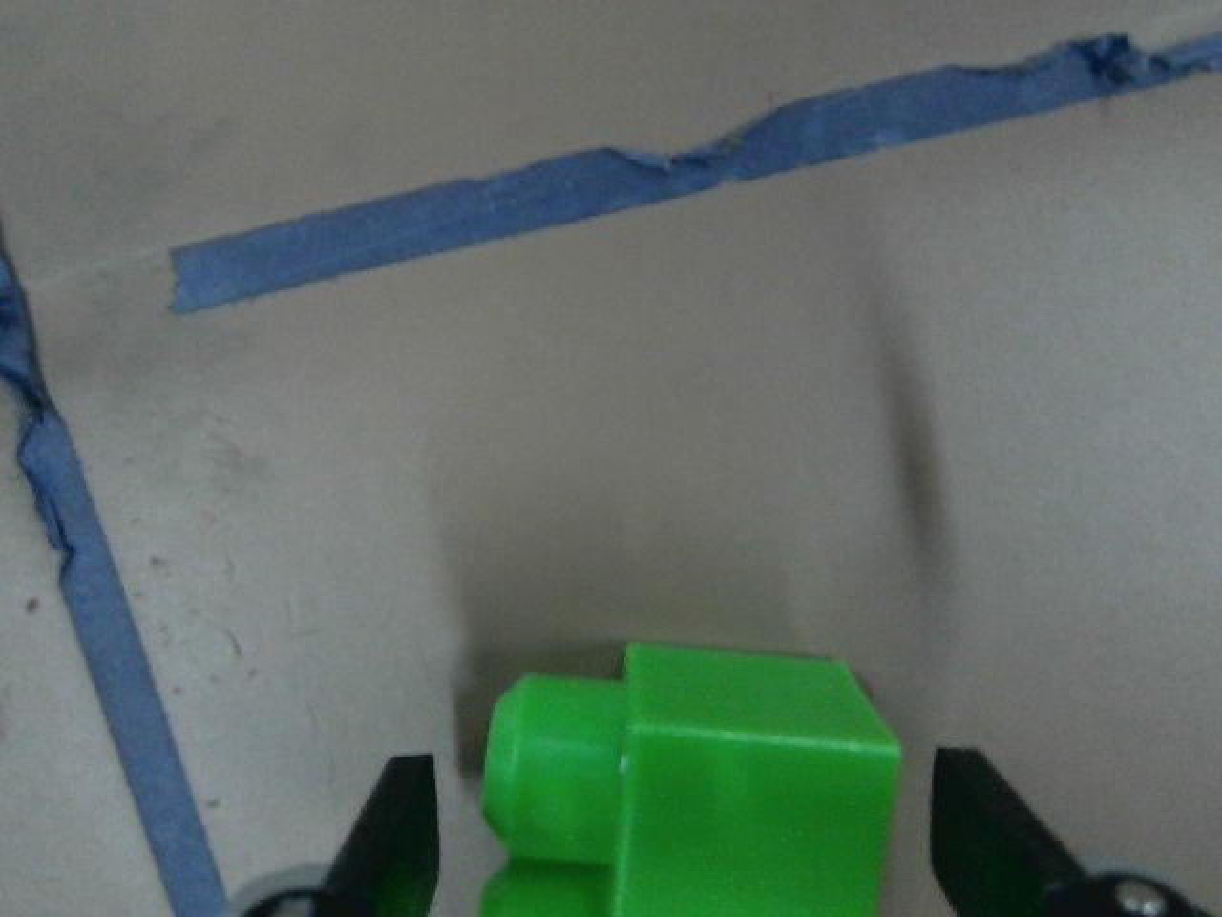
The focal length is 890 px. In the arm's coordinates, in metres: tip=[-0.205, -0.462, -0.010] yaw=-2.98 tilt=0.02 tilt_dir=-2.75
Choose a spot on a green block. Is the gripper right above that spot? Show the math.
Green block: pixel (711, 784)
Going straight down, the gripper lands at: (680, 778)
Offset right in the image ≈ 0.002 m
Offset up in the image ≈ 0.017 m
Image right, in the arm's axes = (cos(yaw), sin(yaw)) = (cos(-2.98), sin(-2.98)) = (-0.987, -0.161)
Image up, in the arm's axes = (-sin(yaw), cos(yaw)) = (0.161, -0.987)
Move = offset right × image right + offset up × image up = 0.002 × (-0.987, -0.161) + 0.017 × (0.161, -0.987) = (0.001, -0.017) m
Target = tip + move = (-0.205, -0.462) + (0.001, -0.017) = (-0.204, -0.479) m
Length of the move = √(0.001² + (-0.017)²) = 0.017 m
Lined up (within 0.02 m)? 0.017 < 0.02, so yes
